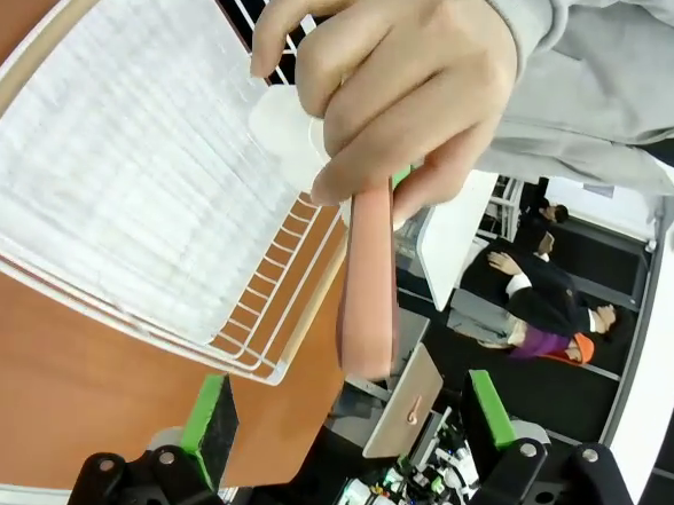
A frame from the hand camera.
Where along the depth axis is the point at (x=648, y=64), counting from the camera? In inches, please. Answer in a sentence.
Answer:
The depth is 15.3 inches.
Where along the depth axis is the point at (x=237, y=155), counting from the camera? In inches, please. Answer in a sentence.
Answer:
The depth is 20.1 inches.
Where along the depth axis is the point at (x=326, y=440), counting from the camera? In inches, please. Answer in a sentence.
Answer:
The depth is 80.0 inches.
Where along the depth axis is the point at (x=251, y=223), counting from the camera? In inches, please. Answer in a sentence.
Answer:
The depth is 22.5 inches.
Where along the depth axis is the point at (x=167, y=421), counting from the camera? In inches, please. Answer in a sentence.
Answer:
The depth is 20.7 inches.
